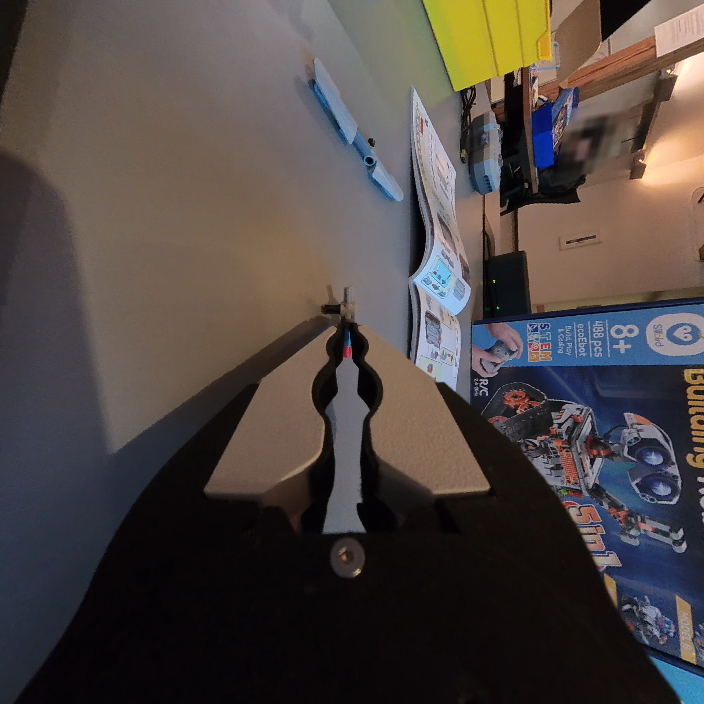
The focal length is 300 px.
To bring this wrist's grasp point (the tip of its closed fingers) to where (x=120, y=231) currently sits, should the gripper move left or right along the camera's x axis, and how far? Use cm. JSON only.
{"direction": "left", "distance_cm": 6.4}

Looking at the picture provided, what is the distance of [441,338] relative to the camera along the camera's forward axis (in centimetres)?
27.7

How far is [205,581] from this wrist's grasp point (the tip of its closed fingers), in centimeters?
11.9

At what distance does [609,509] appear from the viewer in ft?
0.95

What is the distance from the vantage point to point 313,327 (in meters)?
0.15

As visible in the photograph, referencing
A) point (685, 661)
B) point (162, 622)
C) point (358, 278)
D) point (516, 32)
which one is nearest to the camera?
point (162, 622)

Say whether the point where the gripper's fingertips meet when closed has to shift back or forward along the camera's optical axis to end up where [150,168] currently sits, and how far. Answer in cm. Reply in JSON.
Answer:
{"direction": "back", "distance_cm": 6.3}

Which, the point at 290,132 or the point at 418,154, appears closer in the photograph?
the point at 290,132

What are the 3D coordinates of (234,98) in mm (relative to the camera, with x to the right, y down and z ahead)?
(-46, -99, 115)

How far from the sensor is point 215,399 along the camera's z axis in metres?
0.10

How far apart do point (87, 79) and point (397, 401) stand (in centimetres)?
12.1

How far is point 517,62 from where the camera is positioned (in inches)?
13.09

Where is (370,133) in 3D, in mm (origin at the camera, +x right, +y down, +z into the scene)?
(12, -148, 200)

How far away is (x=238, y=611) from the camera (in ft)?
0.14

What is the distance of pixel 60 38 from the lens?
0.07 meters

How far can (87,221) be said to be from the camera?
0.08 meters

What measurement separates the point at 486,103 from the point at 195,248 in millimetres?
720

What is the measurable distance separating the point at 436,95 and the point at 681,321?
0.34 m

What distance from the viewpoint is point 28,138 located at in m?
0.07

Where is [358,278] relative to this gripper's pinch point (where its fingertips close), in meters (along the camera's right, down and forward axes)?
(0.006, -0.032, 0.029)

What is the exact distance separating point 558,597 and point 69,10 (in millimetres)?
167

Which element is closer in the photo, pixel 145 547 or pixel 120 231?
pixel 145 547

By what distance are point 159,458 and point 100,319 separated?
0.04 meters

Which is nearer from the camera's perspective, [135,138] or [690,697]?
[135,138]

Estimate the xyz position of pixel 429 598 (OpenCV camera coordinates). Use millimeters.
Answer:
(12, 38, 45)

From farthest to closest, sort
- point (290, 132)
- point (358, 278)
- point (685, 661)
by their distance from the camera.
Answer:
point (685, 661), point (358, 278), point (290, 132)

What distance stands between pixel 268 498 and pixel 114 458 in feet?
0.16
